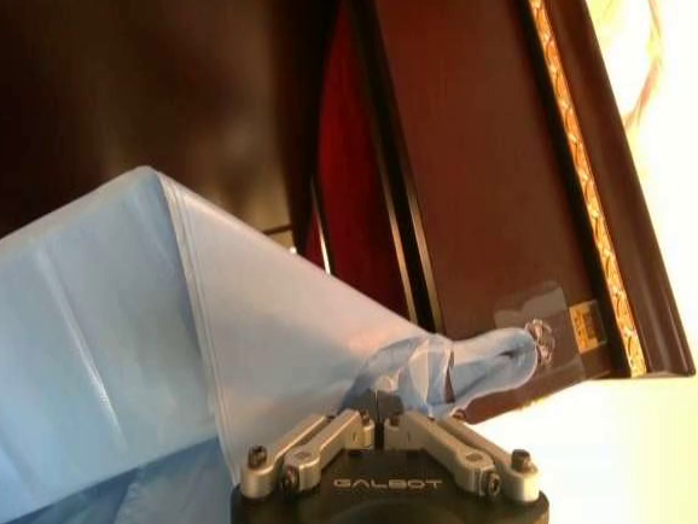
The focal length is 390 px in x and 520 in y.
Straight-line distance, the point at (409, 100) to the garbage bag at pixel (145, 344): 21 centimeters.
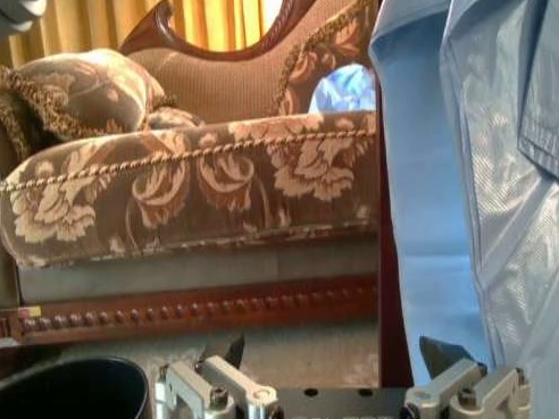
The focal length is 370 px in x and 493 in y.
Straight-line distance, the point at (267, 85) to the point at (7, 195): 107 centimeters.
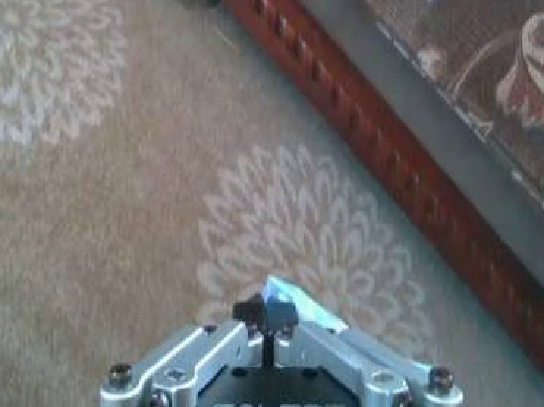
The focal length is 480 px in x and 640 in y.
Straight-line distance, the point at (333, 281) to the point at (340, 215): 10 centimeters.
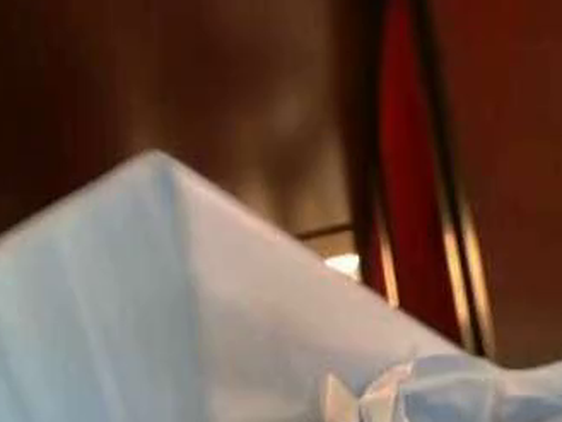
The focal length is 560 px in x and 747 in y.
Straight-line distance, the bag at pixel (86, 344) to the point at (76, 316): 1 centimeter.
